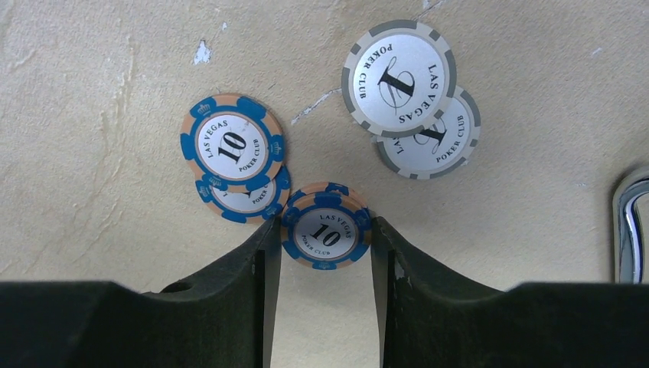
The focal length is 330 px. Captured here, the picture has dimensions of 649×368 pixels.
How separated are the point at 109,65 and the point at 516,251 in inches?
7.45

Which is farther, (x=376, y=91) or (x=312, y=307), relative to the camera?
(x=312, y=307)

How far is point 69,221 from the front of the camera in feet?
0.499

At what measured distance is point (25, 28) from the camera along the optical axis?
0.113m

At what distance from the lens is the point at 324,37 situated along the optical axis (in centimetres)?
11.4

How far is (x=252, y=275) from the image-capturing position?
9.0cm

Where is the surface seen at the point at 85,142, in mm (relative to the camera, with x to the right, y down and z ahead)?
(-99, -19, 133)

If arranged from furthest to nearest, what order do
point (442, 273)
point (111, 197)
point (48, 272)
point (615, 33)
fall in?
point (48, 272), point (111, 197), point (615, 33), point (442, 273)

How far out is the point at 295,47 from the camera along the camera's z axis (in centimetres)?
11.5

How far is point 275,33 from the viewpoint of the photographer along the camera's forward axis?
4.46 inches

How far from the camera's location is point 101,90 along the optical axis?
0.123 m

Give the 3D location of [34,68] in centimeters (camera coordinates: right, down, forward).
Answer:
(-10.7, -4.4, 11.9)

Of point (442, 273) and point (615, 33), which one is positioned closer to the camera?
point (442, 273)

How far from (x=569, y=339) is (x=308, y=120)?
0.359 feet

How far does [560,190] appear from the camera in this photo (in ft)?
0.468

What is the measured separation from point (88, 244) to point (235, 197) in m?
0.081

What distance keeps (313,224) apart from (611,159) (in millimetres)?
126
